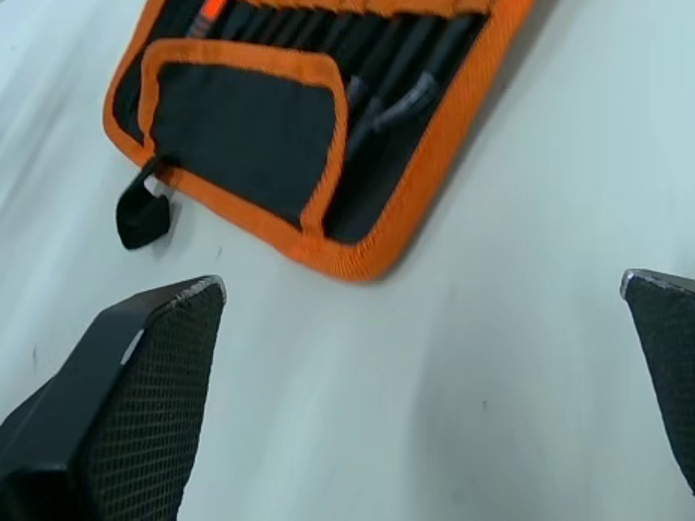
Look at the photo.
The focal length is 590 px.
Is point column 554, row 186 less than 6.1 cm away from where the picture was taken? (yes/no) no
How far does point column 676, row 388 lie from the point of view of this shot? Tell me briefly. 8.4 cm or so.
What is the distance between the camera and point column 324, row 197? Tell me briefly. I'd estimate 18.1 cm.
Depth comparison between point column 392, row 319 and point column 33, row 343: which is farther? Tell me briefly. Probably point column 33, row 343.
Let me know the depth of point column 349, row 176. Tell me briefly. It's 18.2 cm away.
Checking: how far is point column 442, row 26 from my camera right now? Tell me briefly. Point column 442, row 26 sits about 18.1 cm away.
What's the 3D distance point column 392, row 319 to point column 676, row 388? Tell me briefly. roughly 8.6 cm
